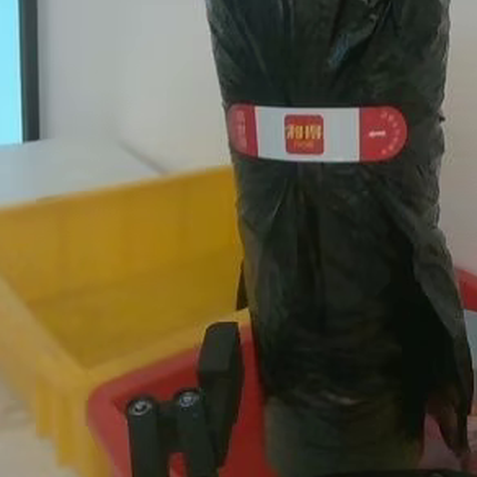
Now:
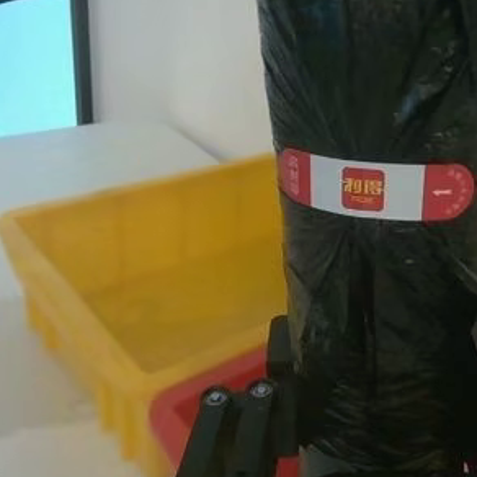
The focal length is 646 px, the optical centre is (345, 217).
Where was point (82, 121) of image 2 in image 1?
[27, 139]
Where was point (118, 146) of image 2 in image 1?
[63, 160]
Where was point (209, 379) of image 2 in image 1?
[148, 375]
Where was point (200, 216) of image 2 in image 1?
[145, 226]
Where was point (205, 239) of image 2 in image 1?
[150, 249]
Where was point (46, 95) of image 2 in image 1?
out of view
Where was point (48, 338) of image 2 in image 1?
out of view
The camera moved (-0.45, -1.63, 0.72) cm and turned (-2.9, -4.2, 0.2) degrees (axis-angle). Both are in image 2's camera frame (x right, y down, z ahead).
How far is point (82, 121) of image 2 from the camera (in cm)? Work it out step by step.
Match in image 1: (27, 139)
Lens distortion: small
With the camera's turn undone = (27, 139) rotated by (2.9, 4.2, -0.2) degrees = (82, 110)
Parallax in y = 110 - 121 = -11 px
Pixels from centre = 110 - 217 = -107 px
Depth = (focal length * move down - pixels from centre * move ahead) / parallax = (646 * (-1.63) - (-107) * 0.72) / (-11) = (-1052.98 - (-77.04)) / (-11) = -975.94 / (-11) = 88.7 cm
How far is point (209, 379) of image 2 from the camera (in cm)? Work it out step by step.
Match in image 1: (148, 375)
Lens distortion: small
With the camera's turn undone = (148, 375) rotated by (2.9, 4.2, -0.2) degrees = (201, 339)
Parallax in y = 339 - 379 = -40 px
Pixels from centre = 339 - 217 = 122 px
Depth = (focal length * move down - pixels from centre * move ahead) / parallax = (646 * (-1.63) - 122 * 0.72) / (-40) = (-1052.98 - 87.84) / (-40) = -1140.82 / (-40) = 28.5 cm
